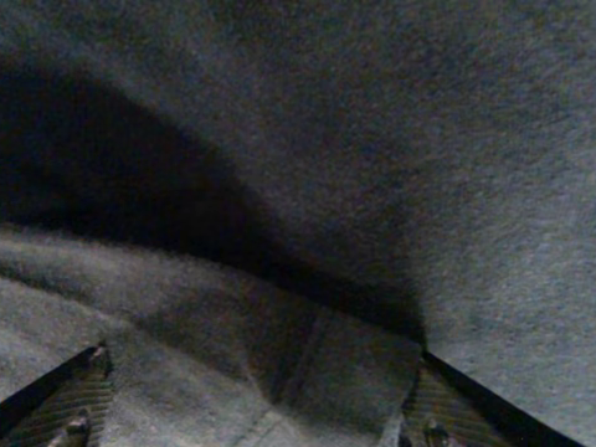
the point at <114, 302> observed depth ... 3.7 inches
d(the point at <524, 340>, the point at <273, 301>) ... 2.3 inches
depth of the point at <524, 340> ... 3.8 inches
farther object (the point at <513, 78> | the point at <509, 365>) ... the point at <509, 365>
line length the point at <114, 302> to the point at <509, 365> ... 3.7 inches
measured depth of the point at <329, 246> ... 3.7 inches
the point at <185, 108> observed depth ... 3.5 inches
